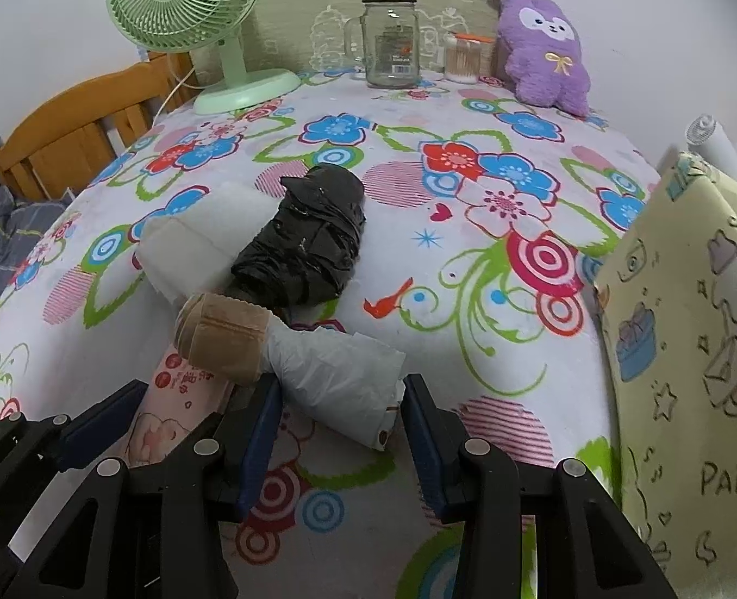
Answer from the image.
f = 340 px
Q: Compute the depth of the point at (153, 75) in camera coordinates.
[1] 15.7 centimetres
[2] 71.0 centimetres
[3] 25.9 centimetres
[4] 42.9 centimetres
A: [4] 42.9 centimetres
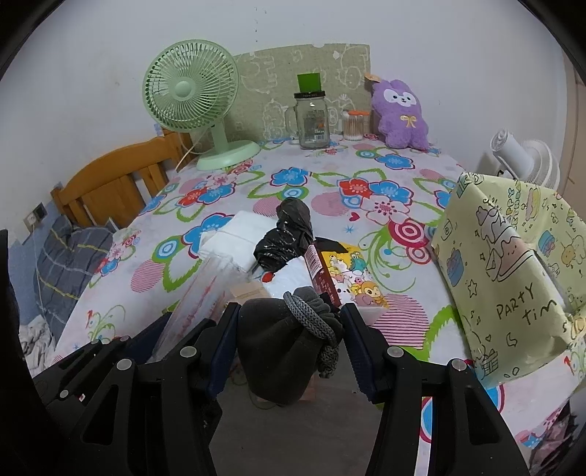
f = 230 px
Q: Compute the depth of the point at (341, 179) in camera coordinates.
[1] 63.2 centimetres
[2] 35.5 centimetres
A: [2] 35.5 centimetres
